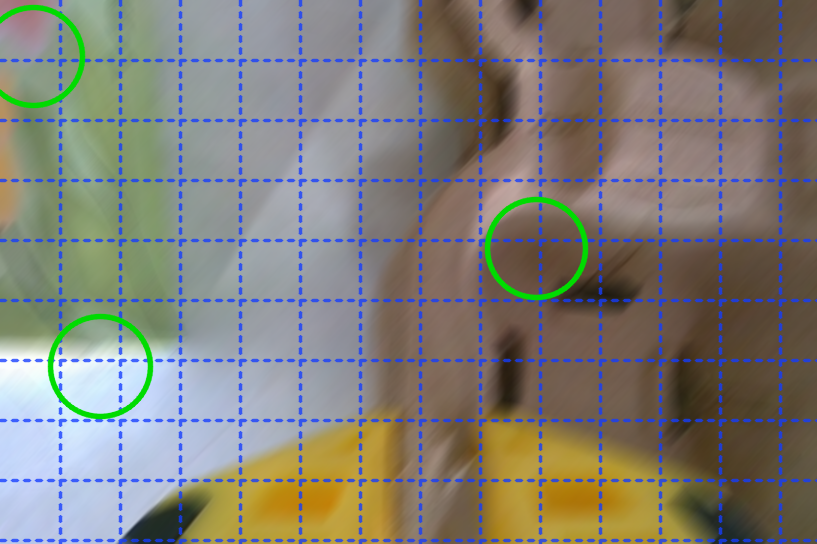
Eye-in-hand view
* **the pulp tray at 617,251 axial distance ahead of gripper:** 0.04 m
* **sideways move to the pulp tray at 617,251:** 0.04 m right
